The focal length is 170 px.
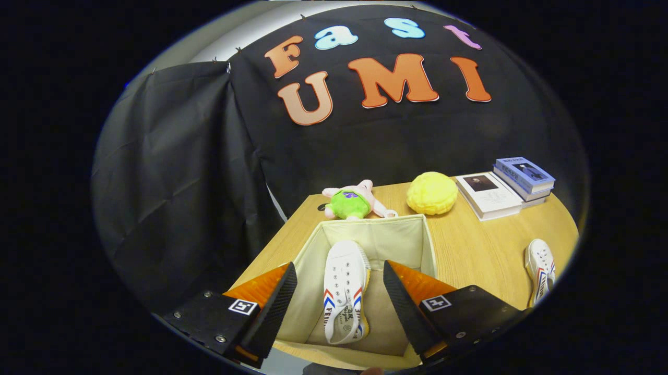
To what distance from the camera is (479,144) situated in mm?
573

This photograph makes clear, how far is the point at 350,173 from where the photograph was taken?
86.3 centimetres

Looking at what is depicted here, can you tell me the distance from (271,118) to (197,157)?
466mm

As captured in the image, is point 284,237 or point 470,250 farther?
point 284,237

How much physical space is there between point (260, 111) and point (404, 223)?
3.099ft

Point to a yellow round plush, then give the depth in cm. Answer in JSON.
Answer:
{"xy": [432, 193], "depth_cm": 42.1}

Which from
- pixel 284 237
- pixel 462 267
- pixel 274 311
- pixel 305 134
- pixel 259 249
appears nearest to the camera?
pixel 274 311

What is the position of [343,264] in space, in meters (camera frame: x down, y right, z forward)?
(0.133, 0.008, 0.260)

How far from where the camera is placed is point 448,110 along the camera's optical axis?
556 mm

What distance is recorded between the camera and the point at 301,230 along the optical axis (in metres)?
0.612

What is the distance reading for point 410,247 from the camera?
0.263 metres

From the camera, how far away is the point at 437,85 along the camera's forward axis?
505 millimetres

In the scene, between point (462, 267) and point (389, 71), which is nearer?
point (462, 267)

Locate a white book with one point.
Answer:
(488, 195)

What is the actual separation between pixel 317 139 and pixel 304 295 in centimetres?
77.4

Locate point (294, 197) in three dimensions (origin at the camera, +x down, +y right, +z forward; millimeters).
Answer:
(20, -280, 1045)

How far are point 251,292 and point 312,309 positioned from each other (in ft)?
0.725

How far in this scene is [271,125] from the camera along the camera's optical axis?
0.819m

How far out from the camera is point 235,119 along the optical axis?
743 mm

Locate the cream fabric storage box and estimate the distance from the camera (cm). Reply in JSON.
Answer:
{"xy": [402, 234], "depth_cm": 25.8}
